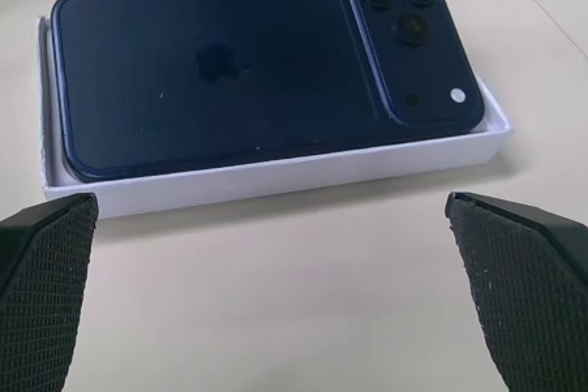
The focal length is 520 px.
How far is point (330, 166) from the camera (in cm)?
18.9
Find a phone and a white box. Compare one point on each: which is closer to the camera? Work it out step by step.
Phone: at (253, 70), depth ≈ 19.9 cm
White box: at (132, 196), depth ≈ 17.8 cm
Depths: 17.8 < 19.9
Closer: white box
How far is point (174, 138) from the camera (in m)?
0.182
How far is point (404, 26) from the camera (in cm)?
21.3
